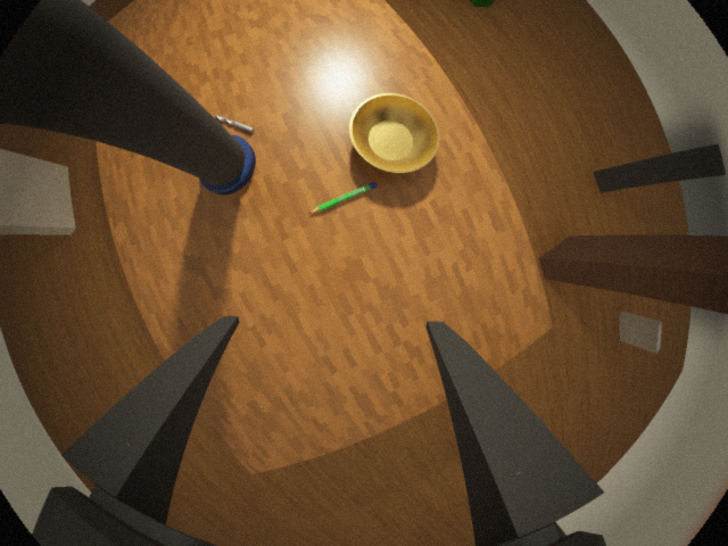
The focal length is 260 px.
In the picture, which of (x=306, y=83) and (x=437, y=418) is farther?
(x=437, y=418)

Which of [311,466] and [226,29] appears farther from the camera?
[311,466]

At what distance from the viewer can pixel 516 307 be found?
0.398 metres

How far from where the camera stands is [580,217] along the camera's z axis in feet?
4.338

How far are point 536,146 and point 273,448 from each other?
73.19 inches

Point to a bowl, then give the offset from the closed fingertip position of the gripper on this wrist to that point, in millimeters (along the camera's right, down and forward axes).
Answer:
(394, 133), offset (62, -231, 222)

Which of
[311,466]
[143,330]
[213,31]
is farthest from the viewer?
[311,466]

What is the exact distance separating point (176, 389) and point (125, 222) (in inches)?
17.61

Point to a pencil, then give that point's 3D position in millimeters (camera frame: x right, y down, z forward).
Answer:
(344, 197), at (-27, -103, 348)

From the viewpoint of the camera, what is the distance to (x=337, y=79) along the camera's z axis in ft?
1.104

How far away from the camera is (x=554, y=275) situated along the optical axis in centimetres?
121.8

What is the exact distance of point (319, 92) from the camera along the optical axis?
1.104ft

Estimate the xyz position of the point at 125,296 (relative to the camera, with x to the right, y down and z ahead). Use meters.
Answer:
(-1.402, 0.137, 1.096)

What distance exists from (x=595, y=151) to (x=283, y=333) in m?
2.337

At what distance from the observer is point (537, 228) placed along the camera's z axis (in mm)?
1289

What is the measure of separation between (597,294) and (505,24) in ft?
7.106

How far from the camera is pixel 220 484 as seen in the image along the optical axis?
1254 millimetres

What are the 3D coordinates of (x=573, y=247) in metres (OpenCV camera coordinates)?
(1.176, -0.143, 1.144)

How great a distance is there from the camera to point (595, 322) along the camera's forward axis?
141.6cm
